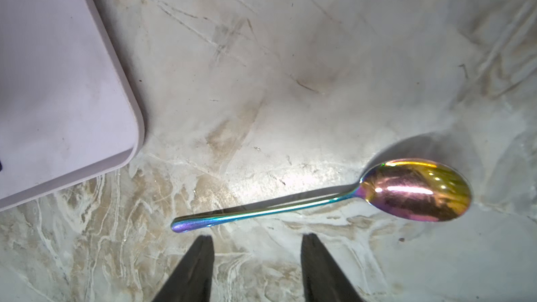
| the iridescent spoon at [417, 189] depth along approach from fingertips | 3 cm. |
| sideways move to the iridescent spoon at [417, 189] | Right 9 cm. |
